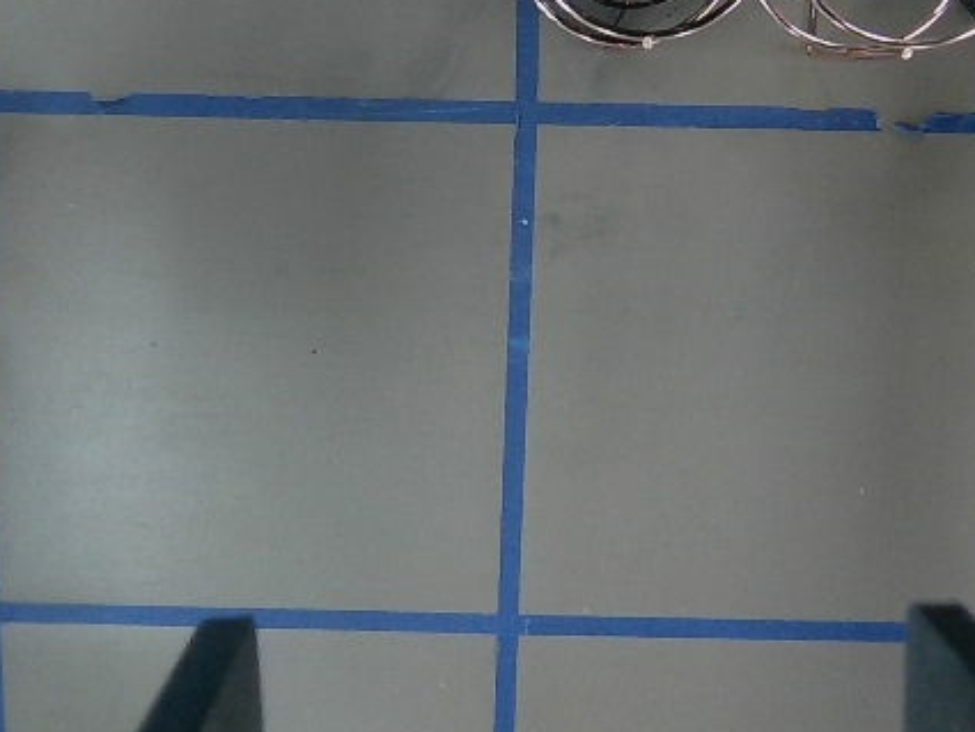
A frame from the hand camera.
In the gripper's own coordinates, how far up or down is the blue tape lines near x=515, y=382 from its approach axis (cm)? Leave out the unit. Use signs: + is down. 3.4
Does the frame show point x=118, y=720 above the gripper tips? no
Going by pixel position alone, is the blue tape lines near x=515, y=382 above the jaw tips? yes
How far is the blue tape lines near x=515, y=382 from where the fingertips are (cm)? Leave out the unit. 32.1
